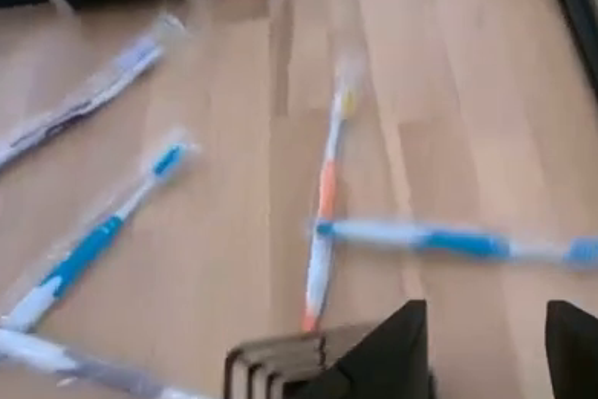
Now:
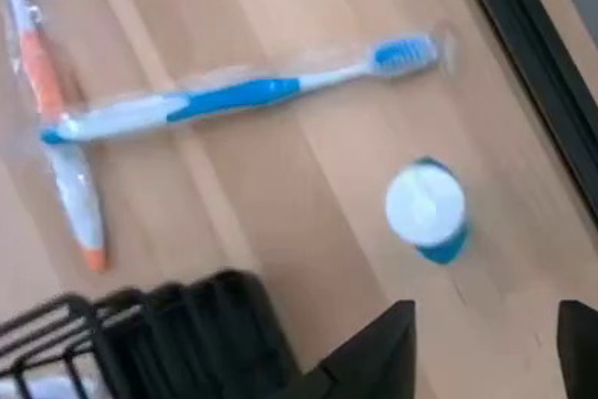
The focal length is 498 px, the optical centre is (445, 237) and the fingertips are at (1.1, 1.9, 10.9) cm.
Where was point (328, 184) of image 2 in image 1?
[508, 325]
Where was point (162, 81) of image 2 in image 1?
[406, 220]
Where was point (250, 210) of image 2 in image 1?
[441, 326]
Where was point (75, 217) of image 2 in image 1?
[310, 290]
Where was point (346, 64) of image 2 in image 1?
[546, 248]
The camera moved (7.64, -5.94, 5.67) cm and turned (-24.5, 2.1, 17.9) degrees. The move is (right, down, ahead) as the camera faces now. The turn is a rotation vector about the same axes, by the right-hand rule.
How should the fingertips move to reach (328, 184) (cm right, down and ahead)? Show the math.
In image 1: (508, 325)
Lens distortion: small
Corrected for the turn = (508, 325) rotated by (24.5, -2.1, -17.9) degrees = (481, 90)
Shift in x = 481 - 328 = 153 px
Pixels from centre = 481 - 445 = 36 px
Depth = (focal length * move right - pixels from centre * move ahead) / shift = (498 * 7.64 - 36 * 5.67) / 153 = (3804.72 - 204.12) / 153 = 3600.6 / 153 = 23.5 cm
Right of the camera = (x - centre x) * depth / focal length = (328 - 445) * 23.5 / 498 = -5.5 cm
Down from the camera = (y - centre y) * depth / focal length = (184 - 237) * 23.5 / 498 = -2.5 cm
Offset = (right, down, depth) - fingertips = (-5.5, -2.5, 23.5) - (1.1, 1.9, 10.9) = (-6.6, -4.4, 12.6) cm
Between the fingers? no
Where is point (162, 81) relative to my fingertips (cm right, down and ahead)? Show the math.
In image 1: (406, 220)
Lens distortion: small
Corrected for the turn = (406, 220) rotated by (24.5, -2.1, -17.9) degrees = (343, 11)
Shift in x = 343 - 162 = 181 px
Pixels from centre = 343 - 445 = -102 px
Depth = (focal length * move right - pixels from centre * move ahead) / shift = (498 * 7.64 - (-102) * 5.67) / 181 = (3804.72 - (-578.34)) / 181 = 4383.06 / 181 = 24.2 cm
Right of the camera = (x - centre x) * depth / focal length = (162 - 445) * 24.2 / 498 = -13.8 cm
Down from the camera = (y - centre y) * depth / focal length = (81 - 237) * 24.2 / 498 = -7.6 cm
Offset = (right, down, depth) - fingertips = (-13.8, -7.6, 24.2) - (1.1, 1.9, 10.9) = (-14.9, -9.5, 13.3) cm
Between the fingers? no
